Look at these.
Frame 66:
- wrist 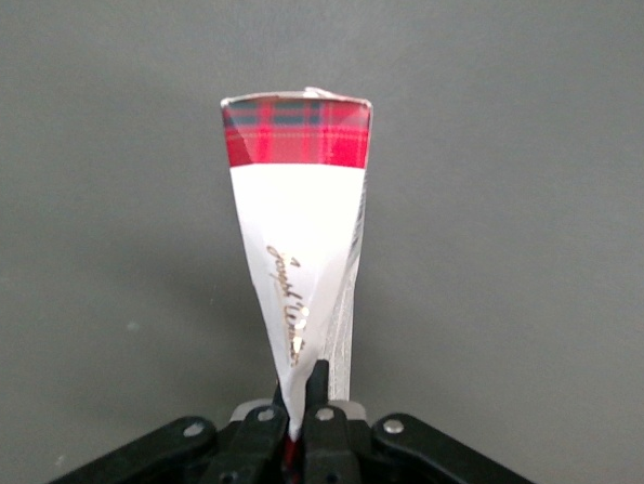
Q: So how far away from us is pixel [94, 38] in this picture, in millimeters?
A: 241
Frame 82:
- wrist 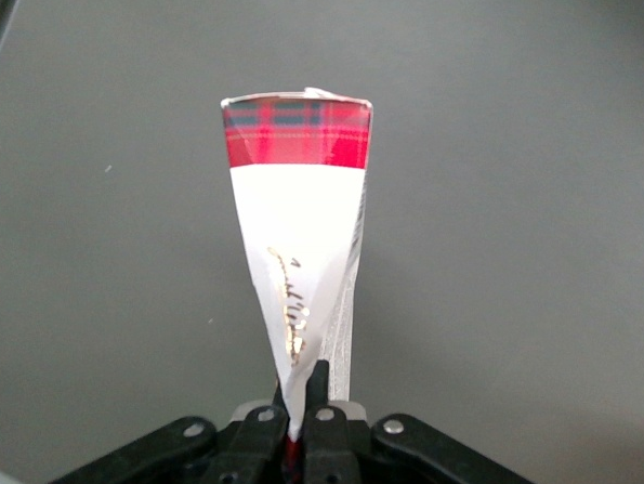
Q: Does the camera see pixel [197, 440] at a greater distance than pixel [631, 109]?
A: Nope.
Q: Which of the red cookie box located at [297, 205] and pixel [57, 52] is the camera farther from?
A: pixel [57, 52]
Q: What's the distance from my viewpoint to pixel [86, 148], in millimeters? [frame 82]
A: 548
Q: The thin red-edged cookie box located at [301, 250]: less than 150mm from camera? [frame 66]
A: Yep.
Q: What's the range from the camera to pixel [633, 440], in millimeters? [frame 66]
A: 297
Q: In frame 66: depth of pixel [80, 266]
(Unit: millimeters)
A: 267
